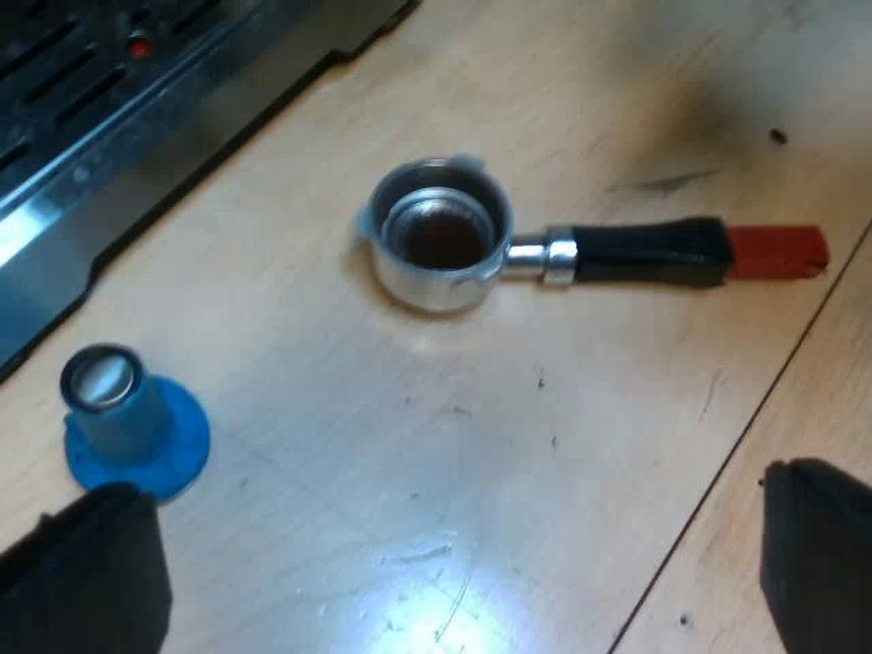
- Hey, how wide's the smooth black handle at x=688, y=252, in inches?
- 1.0 in
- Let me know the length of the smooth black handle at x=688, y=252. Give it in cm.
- 6.8 cm
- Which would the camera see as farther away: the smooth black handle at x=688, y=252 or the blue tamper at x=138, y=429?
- the smooth black handle
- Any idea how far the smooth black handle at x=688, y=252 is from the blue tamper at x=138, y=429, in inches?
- 9.2 in
